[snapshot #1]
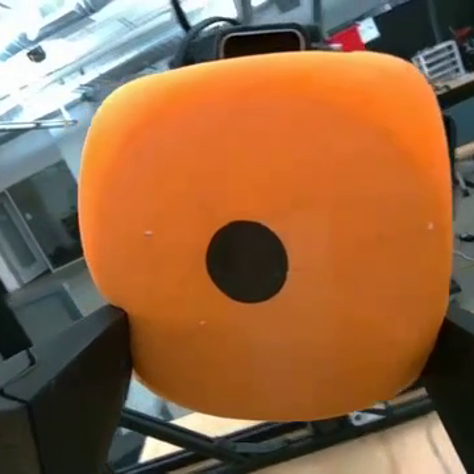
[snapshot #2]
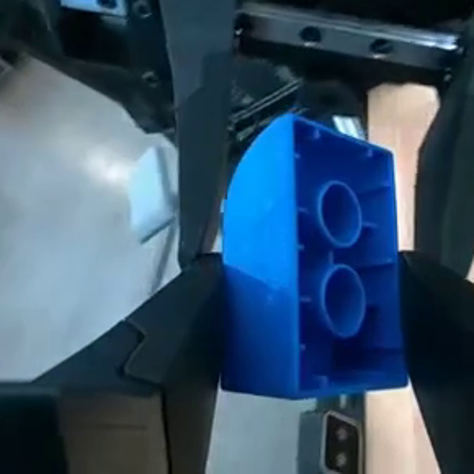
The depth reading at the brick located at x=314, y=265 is 9.5 cm.
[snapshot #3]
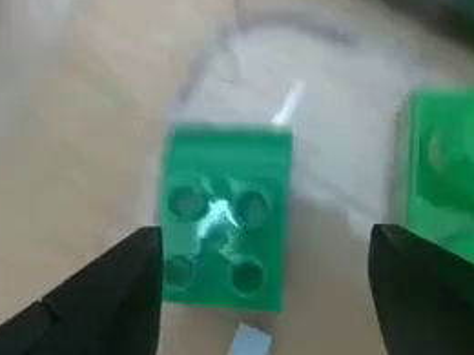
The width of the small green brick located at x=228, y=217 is 3.0 cm.
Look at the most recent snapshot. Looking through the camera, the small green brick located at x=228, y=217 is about 13.8 cm away.
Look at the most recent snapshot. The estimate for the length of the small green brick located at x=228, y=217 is 4.5 cm.
